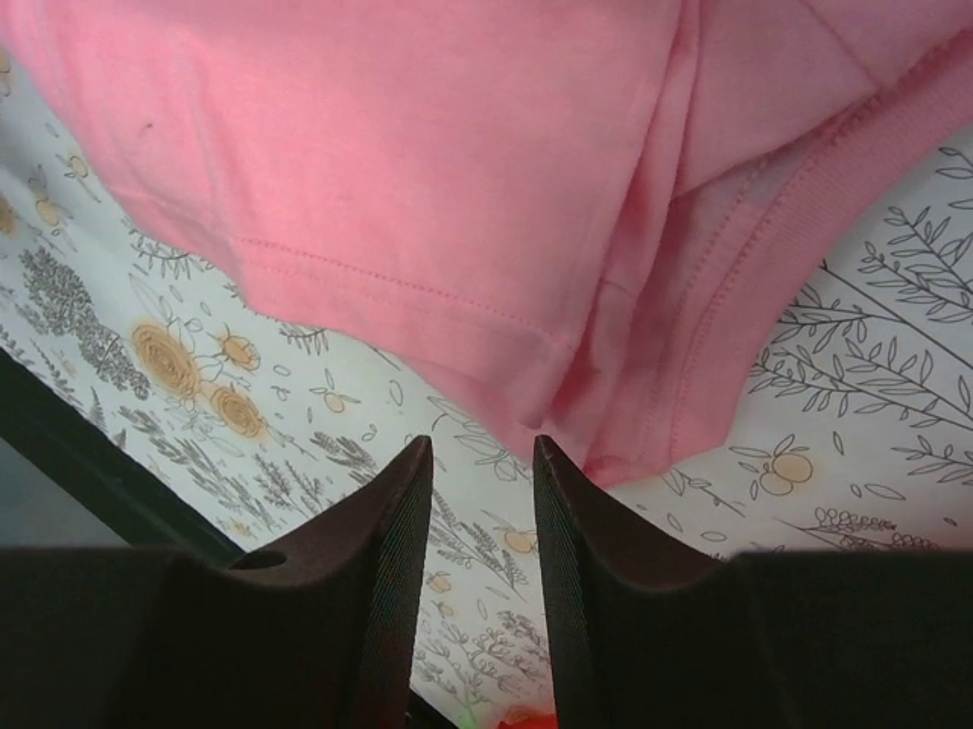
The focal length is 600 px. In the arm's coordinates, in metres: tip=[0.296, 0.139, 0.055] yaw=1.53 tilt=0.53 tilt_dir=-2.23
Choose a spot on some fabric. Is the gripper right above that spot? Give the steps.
Fabric: pixel (386, 163)
Spot straight below the gripper: (509, 410)
Offset right in the image ≈ -0.038 m
Offset up in the image ≈ 0.059 m
Image right, in the arm's axes = (cos(yaw), sin(yaw)) = (cos(1.53), sin(1.53)) = (0.041, 0.999)
Image up, in the arm's axes = (-sin(yaw), cos(yaw)) = (-0.999, 0.041)
Move = offset right × image right + offset up × image up = -0.038 × (0.041, 0.999) + 0.059 × (-0.999, 0.041) = (-0.060, -0.036) m
New position = tip + move = (0.296, 0.139) + (-0.060, -0.036) = (0.236, 0.103) m
Distance to move = √((-0.060)² + (-0.036)²) = 0.070 m
Lined up (within 0.02 m)? 0.070 ≥ 0.02, so no
